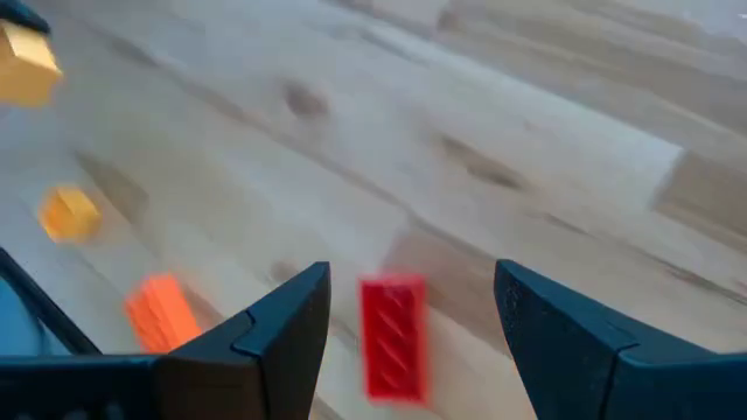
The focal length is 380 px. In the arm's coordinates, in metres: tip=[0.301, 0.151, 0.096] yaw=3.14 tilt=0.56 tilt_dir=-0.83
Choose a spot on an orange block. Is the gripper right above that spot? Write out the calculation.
Orange block: at (159, 313)
Where the gripper would land: (474, 253)
Gap right in the image ≈ -0.202 m
Gap up in the image ≈ -0.044 m
Image right, in the arm's axes = (cos(yaw), sin(yaw)) = (cos(3.14), sin(3.14)) = (-1.000, 0.002)
Image up, in the arm's axes = (-sin(yaw), cos(yaw)) = (-0.002, -1.000)
Move = gap right * image right + gap up * image up = -0.202 * (-1.000, 0.002) + (-0.044) * (-0.002, -1.000) = (0.202, 0.044) m
Goal = tip + move = (0.301, 0.151) + (0.202, 0.044) = (0.503, 0.195) m
Distance to move = sqrt(0.202^2 + 0.044^2) = 0.207 m
Lined up (within 0.02 m)? 0.207 >= 0.02, so no
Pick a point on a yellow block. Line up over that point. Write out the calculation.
Yellow block: at (29, 70)
Where the gripper would land: (474, 253)
Gap right in the image ≈ -0.234 m
Gap up in the image ≈ 0.103 m
Image right, in the arm's axes = (cos(yaw), sin(yaw)) = (cos(3.14), sin(3.14)) = (-1.000, 0.002)
Image up, in the arm's axes = (-sin(yaw), cos(yaw)) = (-0.002, -1.000)
Move = gap right * image right + gap up * image up = -0.234 * (-1.000, 0.002) + 0.103 * (-0.002, -1.000) = (0.234, -0.103) m
Goal = tip + move = (0.301, 0.151) + (0.234, -0.103) = (0.535, 0.048) m
Distance to move = sqrt(0.234^2 + (-0.103)^2) = 0.256 m
Lined up before moving (within 0.02 m)? 0.256 >= 0.02, so no
